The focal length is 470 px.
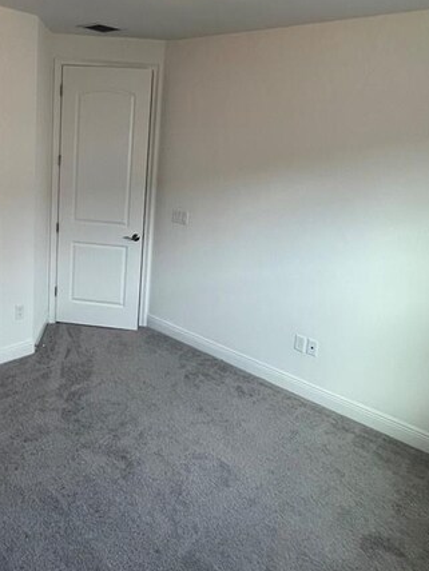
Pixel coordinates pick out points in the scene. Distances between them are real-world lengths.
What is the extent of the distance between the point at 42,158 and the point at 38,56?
73cm

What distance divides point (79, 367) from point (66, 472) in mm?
1001

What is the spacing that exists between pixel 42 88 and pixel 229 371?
240 cm

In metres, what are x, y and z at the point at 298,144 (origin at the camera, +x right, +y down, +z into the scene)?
(0.52, -0.91, 2.97)

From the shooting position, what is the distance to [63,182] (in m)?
3.50

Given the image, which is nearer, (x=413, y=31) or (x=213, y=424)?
(x=413, y=31)

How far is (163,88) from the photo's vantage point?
11.3ft

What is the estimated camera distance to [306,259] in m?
3.10

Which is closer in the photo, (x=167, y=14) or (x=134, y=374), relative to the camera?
(x=167, y=14)

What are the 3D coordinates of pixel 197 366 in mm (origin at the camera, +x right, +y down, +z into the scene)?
(-153, 550, 3519)

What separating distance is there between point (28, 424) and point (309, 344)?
1775 mm

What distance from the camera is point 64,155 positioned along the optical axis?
3.44m

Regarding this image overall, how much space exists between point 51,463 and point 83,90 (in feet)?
8.33

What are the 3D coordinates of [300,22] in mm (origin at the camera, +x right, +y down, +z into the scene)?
(510, -1599, 2707)

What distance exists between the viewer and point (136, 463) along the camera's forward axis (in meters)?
2.50

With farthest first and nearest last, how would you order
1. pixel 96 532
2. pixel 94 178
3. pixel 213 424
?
pixel 94 178 → pixel 213 424 → pixel 96 532

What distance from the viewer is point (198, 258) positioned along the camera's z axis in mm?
3619

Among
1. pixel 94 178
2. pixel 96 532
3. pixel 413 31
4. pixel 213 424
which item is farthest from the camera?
pixel 94 178

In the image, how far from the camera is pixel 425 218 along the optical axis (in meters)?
2.65

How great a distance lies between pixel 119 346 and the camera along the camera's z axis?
3.65 meters

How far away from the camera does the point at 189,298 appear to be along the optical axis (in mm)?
3744

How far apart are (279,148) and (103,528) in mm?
2315
